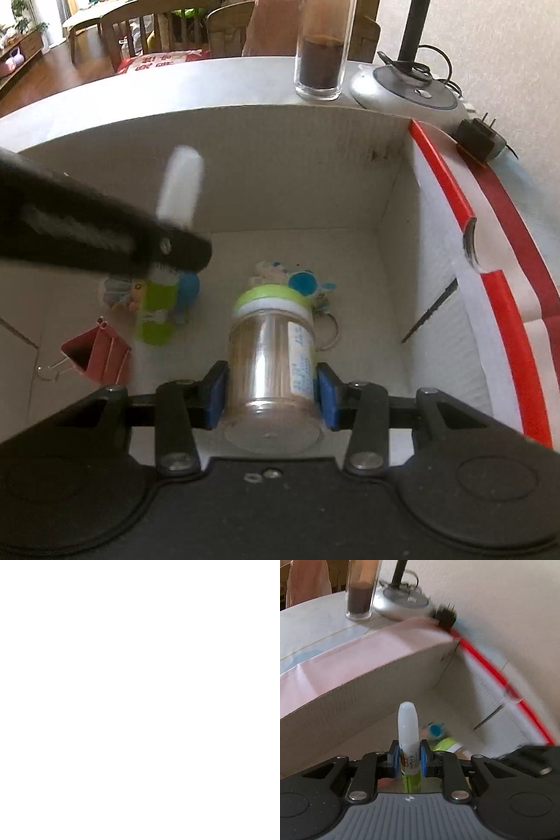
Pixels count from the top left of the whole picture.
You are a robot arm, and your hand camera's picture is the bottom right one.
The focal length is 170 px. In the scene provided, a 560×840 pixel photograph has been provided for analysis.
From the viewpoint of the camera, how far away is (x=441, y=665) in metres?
0.245

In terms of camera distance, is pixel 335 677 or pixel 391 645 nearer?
pixel 335 677

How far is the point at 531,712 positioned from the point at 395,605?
0.359 metres

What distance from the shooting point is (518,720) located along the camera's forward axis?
201 millimetres

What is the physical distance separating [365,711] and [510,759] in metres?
0.172

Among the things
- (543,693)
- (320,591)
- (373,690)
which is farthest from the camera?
(320,591)

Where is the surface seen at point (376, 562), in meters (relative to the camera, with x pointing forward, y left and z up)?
(0.243, 0.077, 0.258)

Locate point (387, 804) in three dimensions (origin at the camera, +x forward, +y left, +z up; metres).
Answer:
(0.055, 0.011, -0.038)

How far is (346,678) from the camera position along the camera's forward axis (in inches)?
10.12

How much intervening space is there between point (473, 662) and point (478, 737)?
125 mm

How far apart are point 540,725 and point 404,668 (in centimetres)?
18.3

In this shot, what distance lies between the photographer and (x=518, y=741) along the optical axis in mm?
213

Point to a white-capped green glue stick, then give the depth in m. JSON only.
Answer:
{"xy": [408, 731], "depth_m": 0.124}

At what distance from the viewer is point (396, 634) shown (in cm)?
34.5

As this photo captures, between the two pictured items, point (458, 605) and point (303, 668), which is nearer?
point (303, 668)

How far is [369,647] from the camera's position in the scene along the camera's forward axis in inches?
12.02

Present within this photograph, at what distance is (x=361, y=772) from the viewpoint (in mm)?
75

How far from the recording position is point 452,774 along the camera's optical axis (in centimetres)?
7.6
